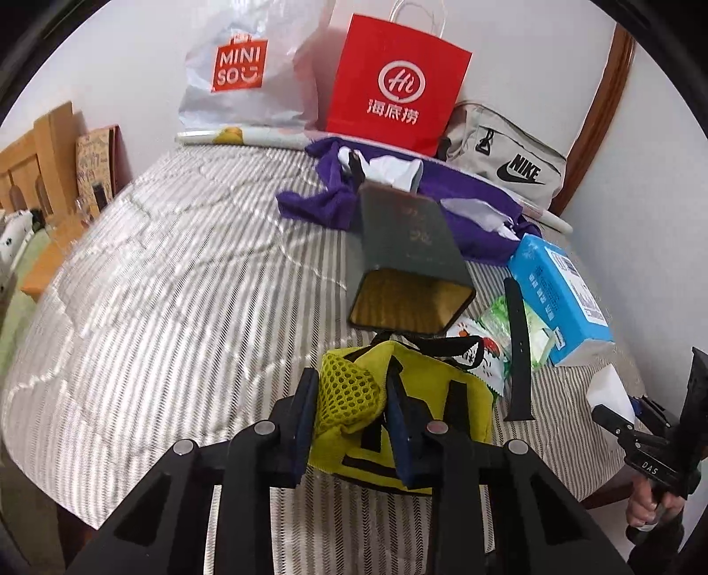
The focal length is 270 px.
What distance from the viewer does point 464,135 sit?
0.447m

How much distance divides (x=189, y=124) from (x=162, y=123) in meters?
0.231

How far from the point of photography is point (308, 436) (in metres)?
0.085

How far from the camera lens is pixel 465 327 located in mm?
214

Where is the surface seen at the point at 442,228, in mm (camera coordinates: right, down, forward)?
(74, -63, 203)

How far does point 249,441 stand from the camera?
0.068 meters

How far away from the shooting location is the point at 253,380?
6.29 inches

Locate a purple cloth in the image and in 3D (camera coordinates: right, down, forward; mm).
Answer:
[472, 239], at (139, -77, 279)

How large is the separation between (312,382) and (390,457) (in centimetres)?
4.8

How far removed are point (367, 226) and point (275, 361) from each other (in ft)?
0.362

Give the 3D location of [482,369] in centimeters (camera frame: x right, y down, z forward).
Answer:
(10.3, 4.9, 18.9)

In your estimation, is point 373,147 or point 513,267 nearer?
point 513,267

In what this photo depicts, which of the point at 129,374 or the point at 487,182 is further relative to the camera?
the point at 487,182

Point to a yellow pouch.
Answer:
(425,398)

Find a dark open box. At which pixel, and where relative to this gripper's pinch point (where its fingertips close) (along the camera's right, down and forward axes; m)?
(407, 266), offset (0.035, -0.060, 0.031)

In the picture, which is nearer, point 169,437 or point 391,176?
point 169,437

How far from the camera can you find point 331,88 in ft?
1.281

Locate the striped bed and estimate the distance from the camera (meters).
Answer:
(177, 288), 0.186 meters

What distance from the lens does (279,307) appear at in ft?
0.649

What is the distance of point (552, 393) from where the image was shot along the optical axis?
20.7 cm

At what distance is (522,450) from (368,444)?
0.062 metres
